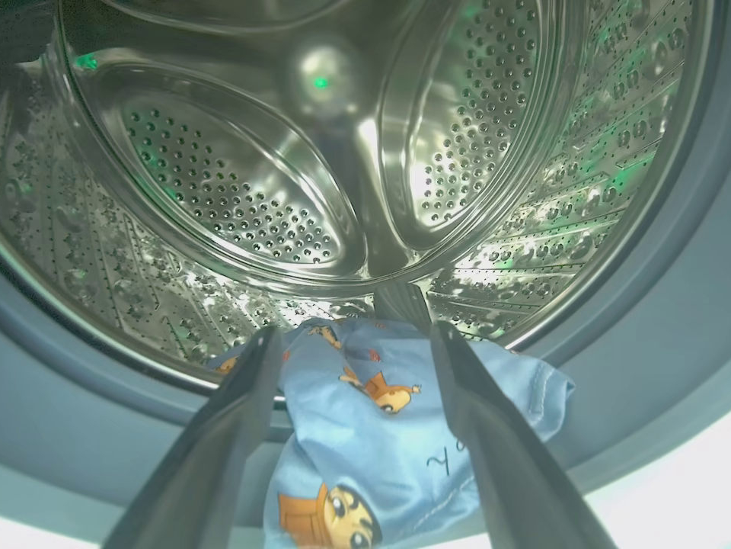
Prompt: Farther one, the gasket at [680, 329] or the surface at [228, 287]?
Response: The surface at [228, 287]

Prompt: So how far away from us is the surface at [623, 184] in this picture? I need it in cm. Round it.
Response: Around 32 cm

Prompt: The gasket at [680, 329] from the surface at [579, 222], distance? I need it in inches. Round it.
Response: Around 9 in

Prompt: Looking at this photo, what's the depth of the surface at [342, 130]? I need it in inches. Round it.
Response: Around 16 in

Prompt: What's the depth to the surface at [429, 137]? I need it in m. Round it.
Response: Around 0.43 m

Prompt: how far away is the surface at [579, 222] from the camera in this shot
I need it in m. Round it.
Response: Around 0.36 m

